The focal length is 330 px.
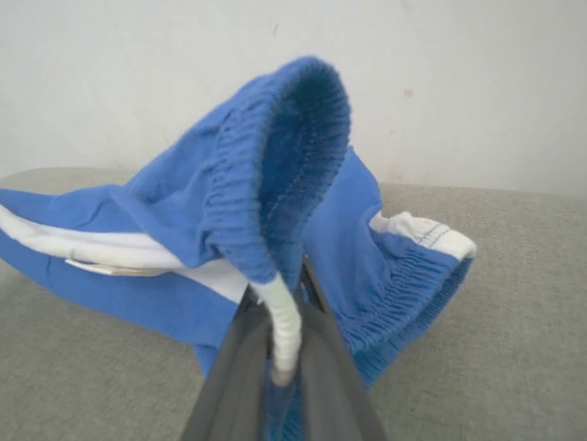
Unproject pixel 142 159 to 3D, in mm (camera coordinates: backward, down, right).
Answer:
(-573, -109, -271)

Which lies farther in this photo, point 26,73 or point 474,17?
point 26,73

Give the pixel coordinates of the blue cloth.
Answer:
[182, 209]

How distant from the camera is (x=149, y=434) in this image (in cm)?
15.1

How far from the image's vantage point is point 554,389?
149 mm

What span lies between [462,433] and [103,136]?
2.113 ft

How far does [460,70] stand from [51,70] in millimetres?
605

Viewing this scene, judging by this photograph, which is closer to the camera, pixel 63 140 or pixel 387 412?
pixel 387 412

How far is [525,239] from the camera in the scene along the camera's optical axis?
0.233m

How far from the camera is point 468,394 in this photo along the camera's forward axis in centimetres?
15.1

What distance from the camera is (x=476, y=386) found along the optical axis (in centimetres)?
15.3

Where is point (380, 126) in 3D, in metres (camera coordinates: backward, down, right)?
(-0.403, -0.116, 0.106)

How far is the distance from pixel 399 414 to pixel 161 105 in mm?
497

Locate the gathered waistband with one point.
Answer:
[287,169]

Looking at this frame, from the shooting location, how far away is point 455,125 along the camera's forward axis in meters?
0.375

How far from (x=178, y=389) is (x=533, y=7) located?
1.352ft

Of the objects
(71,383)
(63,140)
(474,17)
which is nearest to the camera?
(71,383)

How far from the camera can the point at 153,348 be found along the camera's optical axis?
0.621ft

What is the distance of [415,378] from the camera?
0.523 feet
